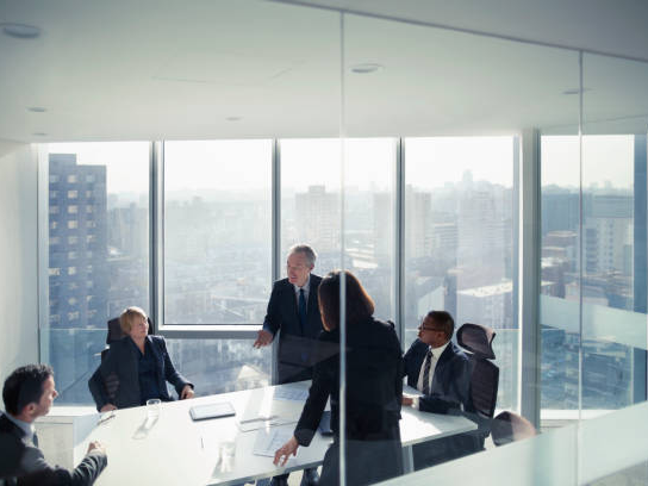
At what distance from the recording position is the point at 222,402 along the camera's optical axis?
3255mm

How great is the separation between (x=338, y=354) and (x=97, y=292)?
1103 millimetres

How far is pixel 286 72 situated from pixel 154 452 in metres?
1.99

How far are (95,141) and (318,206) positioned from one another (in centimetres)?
118

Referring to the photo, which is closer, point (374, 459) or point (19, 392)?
point (19, 392)

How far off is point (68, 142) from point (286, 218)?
9.14ft

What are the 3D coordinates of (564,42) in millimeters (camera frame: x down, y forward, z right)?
(-1053, 2752, 1259)

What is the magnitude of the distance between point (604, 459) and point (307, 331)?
2.15 m

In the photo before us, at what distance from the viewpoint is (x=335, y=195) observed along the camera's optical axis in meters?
2.51

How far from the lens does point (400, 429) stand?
2530mm

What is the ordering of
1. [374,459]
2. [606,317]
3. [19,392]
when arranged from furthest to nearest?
[606,317] > [374,459] > [19,392]

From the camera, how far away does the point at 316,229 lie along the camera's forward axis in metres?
2.81

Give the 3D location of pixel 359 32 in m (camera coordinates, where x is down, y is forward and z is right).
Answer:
(-0.91, 2.28, 0.15)

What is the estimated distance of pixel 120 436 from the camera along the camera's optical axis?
2.72 metres

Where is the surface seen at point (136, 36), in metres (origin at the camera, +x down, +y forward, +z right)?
(-0.84, 2.16, -0.76)

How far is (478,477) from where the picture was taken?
2796mm

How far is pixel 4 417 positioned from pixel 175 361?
2.46 m

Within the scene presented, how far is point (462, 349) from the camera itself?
9.09 feet

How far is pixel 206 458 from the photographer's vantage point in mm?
2568

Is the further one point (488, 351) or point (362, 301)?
point (488, 351)

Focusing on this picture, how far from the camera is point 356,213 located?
8.00ft

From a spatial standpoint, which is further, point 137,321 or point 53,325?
point 137,321

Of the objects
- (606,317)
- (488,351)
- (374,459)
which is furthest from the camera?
(606,317)
